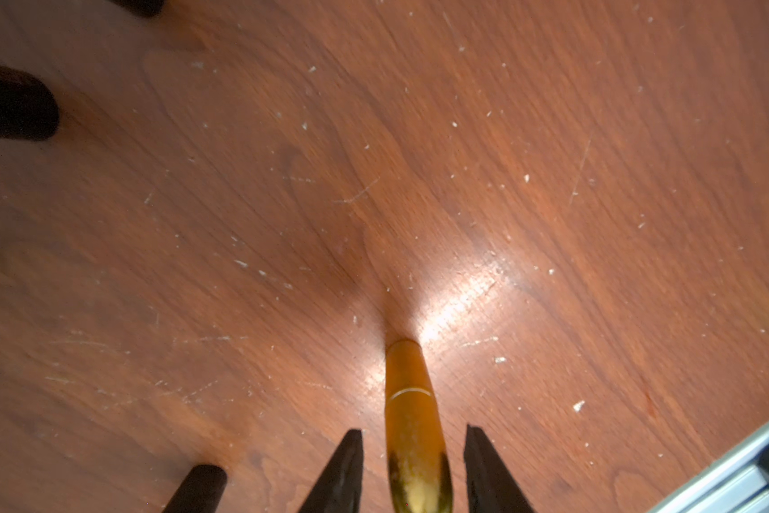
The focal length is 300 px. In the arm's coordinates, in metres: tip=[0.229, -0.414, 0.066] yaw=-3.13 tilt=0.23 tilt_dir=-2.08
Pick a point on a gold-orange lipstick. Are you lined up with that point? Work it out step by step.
Gold-orange lipstick: pixel (411, 409)
Where the gripper would land: (417, 438)
Error right in the picture ≈ -0.001 m
Error up in the picture ≈ 0.005 m
Picture right, in the arm's axes = (cos(yaw), sin(yaw)) = (cos(-3.13), sin(-3.13)) = (-1.000, -0.012)
Picture up, in the arm's axes = (-sin(yaw), cos(yaw)) = (0.012, -1.000)
Move = error right · picture right + error up · picture up = -0.001 · (-1.000, -0.012) + 0.005 · (0.012, -1.000) = (0.001, -0.005) m
Target = tip + move = (0.229, -0.414) + (0.001, -0.005) = (0.230, -0.419) m
Distance to move = √(0.001² + (-0.005)²) = 0.005 m
Lined up (within 0.02 m)? 0.005 < 0.02, so yes
